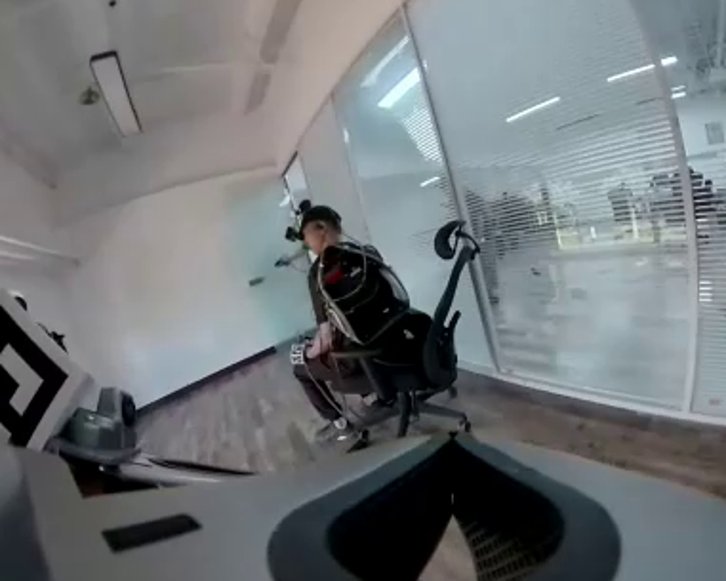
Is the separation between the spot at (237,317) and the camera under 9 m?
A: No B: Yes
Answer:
B
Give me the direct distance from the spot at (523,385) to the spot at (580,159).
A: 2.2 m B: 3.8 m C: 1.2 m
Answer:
C
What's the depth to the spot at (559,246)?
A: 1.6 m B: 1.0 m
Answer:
B
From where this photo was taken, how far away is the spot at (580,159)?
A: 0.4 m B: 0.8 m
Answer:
B
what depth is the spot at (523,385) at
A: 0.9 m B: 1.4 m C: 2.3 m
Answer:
B
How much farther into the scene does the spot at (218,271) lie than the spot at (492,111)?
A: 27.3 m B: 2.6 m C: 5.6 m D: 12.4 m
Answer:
B
